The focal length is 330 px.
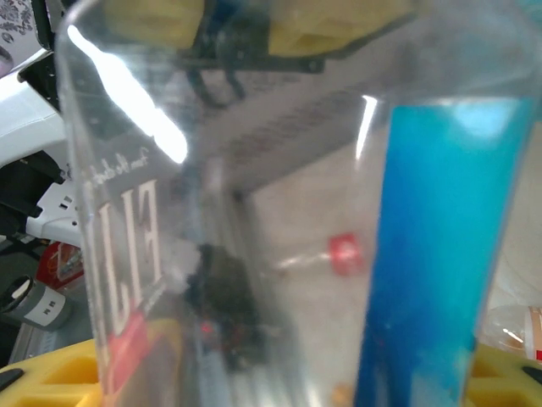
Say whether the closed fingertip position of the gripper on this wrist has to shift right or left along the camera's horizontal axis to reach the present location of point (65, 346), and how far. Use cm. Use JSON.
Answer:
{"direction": "left", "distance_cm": 42.6}

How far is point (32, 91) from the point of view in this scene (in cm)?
23.1

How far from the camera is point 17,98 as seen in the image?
0.239m

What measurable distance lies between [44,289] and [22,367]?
0.769 meters

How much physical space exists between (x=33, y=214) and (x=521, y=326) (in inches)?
20.80

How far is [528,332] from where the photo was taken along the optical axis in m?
0.328

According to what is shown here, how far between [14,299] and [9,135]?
1.827ft

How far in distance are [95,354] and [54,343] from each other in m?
0.803

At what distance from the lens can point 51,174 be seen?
15.03 inches

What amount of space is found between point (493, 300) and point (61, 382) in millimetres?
472

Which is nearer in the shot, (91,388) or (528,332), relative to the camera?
(91,388)

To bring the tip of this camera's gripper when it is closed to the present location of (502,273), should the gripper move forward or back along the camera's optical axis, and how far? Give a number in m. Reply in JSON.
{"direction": "forward", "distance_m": 0.328}

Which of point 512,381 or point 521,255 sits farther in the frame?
point 521,255

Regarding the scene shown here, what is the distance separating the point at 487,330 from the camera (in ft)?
1.190

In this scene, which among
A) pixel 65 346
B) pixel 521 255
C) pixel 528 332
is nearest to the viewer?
pixel 528 332

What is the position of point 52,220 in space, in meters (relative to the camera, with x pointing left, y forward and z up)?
(0.247, 0.373, -0.016)

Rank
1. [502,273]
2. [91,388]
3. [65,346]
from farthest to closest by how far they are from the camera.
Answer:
1. [65,346]
2. [502,273]
3. [91,388]

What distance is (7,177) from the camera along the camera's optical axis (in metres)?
0.353

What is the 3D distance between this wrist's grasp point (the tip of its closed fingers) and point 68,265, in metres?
0.912

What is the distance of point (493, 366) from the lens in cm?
6.4

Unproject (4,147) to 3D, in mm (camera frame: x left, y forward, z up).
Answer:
(232, 286, 52)

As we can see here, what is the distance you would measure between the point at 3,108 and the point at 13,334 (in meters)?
0.776

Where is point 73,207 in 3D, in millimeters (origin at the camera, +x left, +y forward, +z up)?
(233, 389, 0)

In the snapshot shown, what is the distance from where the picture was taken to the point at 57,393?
0.057 metres

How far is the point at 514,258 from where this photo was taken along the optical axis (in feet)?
1.303

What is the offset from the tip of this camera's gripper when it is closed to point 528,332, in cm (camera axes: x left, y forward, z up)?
(-25.5, 23.4, -8.9)
